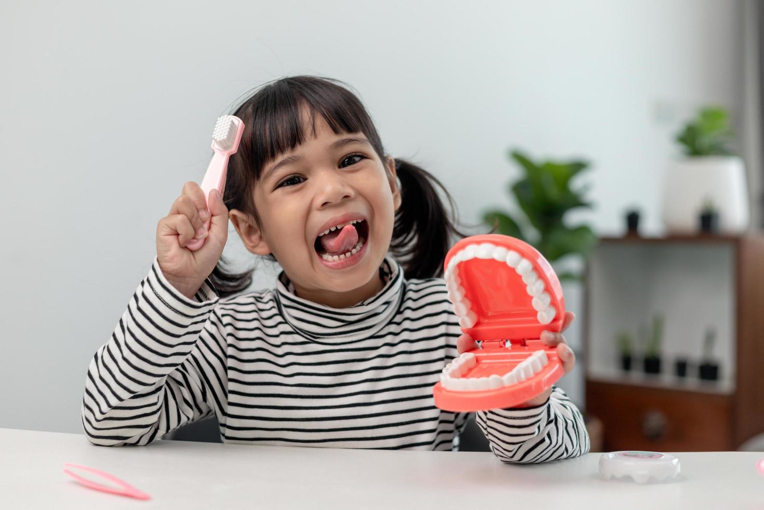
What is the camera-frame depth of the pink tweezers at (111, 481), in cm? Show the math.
Edges: (63, 469), (151, 498)
Physical size across the line of sight ≈ 7.6 cm
Size in the image = √((151 - 63)² + (498 - 469)²) = 93 px
Focal length ≈ 760 px
Distance from the camera = focal length · physical size / size in the image = 760 · 7.6 / 93 = 62.1 cm
